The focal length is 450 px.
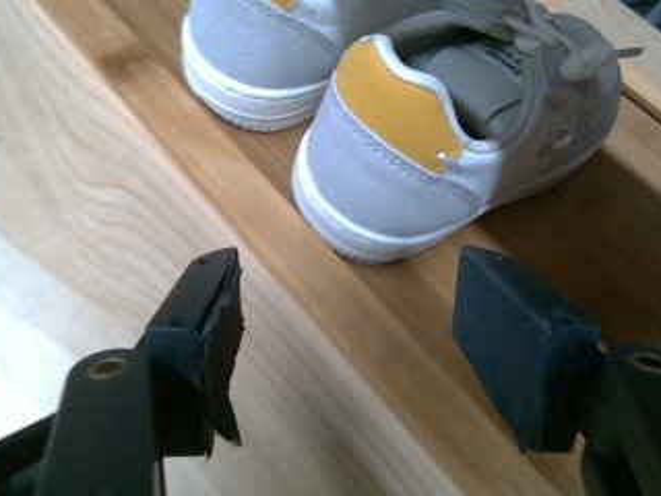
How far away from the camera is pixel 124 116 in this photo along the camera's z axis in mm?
177

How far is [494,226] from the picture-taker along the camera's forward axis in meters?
0.190

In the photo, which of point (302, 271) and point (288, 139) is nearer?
point (302, 271)

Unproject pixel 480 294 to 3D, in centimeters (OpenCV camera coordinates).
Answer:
(3.0, 0.9, 9.0)

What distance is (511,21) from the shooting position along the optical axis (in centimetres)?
13.5

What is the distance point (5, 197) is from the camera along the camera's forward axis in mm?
152

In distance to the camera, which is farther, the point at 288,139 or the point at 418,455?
the point at 288,139

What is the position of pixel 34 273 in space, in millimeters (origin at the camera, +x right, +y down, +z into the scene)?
(-98, 9, 143)

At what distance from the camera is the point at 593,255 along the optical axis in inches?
7.62

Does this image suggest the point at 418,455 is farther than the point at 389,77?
Yes

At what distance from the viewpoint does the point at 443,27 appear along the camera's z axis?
13.5 cm

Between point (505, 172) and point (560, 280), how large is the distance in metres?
0.070

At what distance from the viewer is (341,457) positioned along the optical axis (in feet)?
0.456

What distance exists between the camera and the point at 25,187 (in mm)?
155

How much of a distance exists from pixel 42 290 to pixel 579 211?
0.704 feet

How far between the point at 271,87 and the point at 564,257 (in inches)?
5.39

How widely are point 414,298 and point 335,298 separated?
0.030 m

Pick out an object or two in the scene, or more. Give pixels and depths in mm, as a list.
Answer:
- bottom shelf board (659,238): 205 mm
